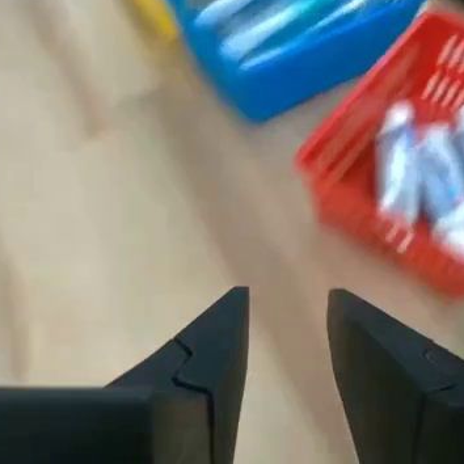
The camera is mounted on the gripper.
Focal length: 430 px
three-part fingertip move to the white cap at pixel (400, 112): Right by 0.08 m, up by 0.03 m and forward by 0.17 m.
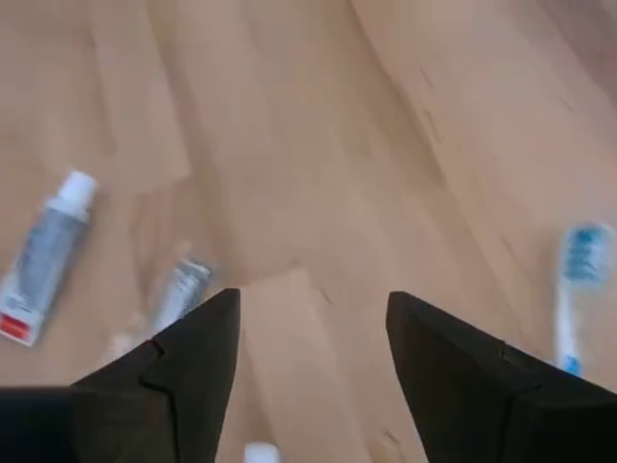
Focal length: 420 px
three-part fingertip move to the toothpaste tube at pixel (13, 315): Left by 0.16 m, down by 0.07 m and forward by 0.10 m.
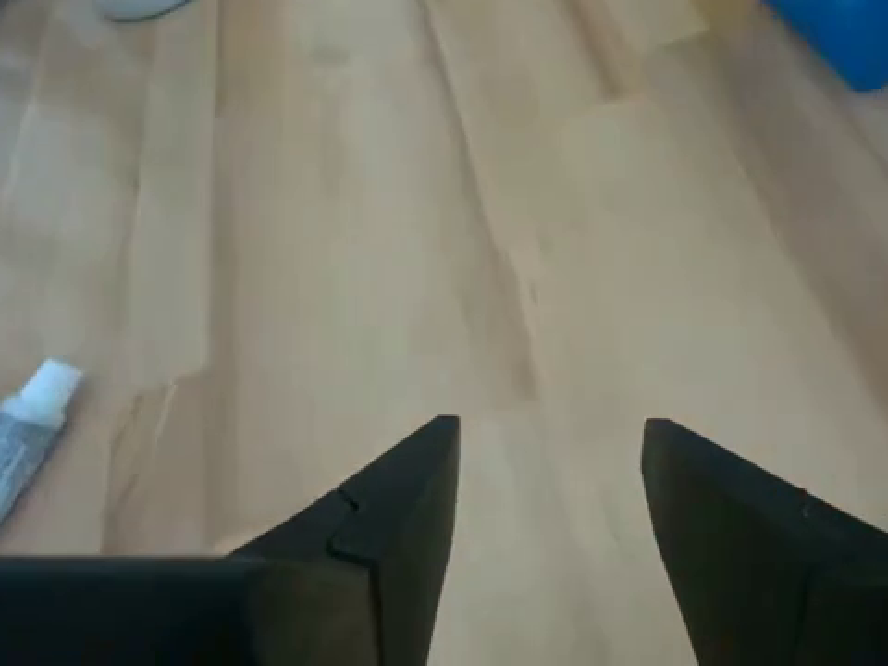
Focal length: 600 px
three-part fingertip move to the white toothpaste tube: Left by 0.22 m, down by 0.08 m and forward by 0.12 m.
